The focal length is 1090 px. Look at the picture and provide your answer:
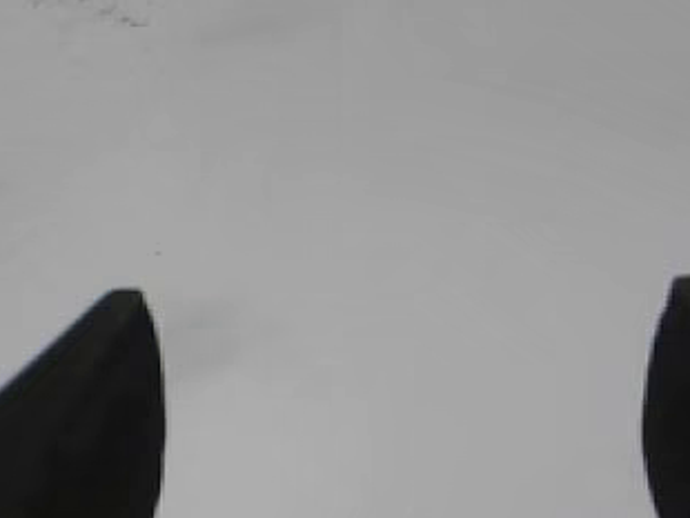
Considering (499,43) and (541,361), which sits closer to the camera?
(541,361)

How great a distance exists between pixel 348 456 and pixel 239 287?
0.247 feet

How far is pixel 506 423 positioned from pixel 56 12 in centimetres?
27.0

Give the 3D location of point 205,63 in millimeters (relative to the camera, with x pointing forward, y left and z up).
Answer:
(452, 58, 81)

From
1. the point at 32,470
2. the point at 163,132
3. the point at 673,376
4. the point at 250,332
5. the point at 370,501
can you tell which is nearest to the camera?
the point at 32,470

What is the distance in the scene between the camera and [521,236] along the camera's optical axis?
1.276 ft

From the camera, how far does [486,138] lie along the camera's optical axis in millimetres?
414

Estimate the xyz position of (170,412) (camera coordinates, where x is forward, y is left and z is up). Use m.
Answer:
(0.370, 0.057, -0.050)

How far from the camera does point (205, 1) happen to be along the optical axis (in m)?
0.473

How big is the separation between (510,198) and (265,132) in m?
0.101

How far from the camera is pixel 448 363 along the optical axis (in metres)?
0.366

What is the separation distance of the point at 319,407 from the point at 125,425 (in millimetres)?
259

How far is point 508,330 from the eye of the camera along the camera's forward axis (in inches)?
14.56

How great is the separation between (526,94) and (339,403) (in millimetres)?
146

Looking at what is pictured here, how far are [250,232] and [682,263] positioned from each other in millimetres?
155

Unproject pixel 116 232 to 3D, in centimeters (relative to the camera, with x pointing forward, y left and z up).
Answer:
(41.1, 8.4, 1.0)

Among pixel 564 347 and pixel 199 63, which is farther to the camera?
pixel 199 63

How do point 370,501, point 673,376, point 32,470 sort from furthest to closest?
point 370,501 → point 673,376 → point 32,470

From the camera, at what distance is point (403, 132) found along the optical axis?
42.1 centimetres

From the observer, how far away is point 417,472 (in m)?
0.348

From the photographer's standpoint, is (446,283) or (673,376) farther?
(446,283)

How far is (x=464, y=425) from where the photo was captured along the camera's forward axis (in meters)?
0.354

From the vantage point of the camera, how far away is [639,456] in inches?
13.44
